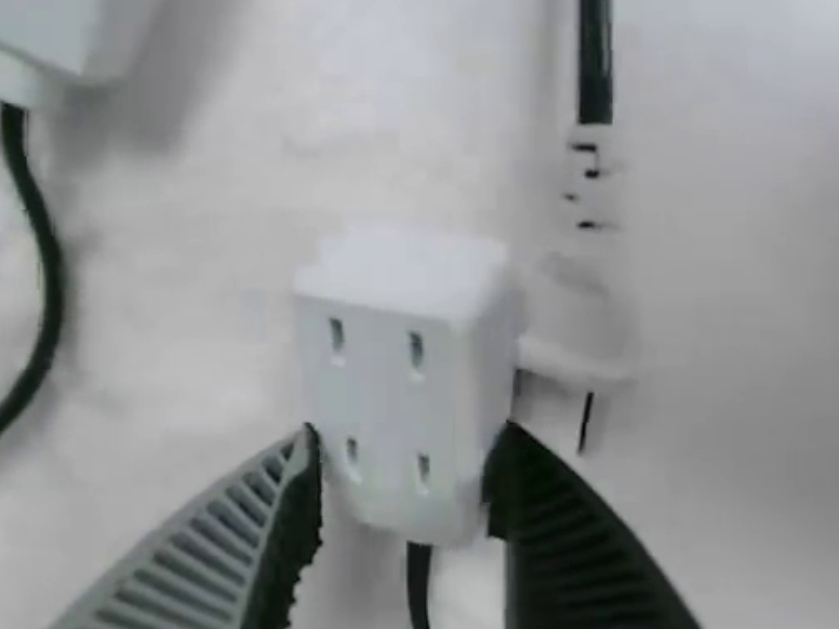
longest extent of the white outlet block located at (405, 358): 5.0 cm.
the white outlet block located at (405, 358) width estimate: 3.4 cm.
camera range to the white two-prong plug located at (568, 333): 12.0 cm.
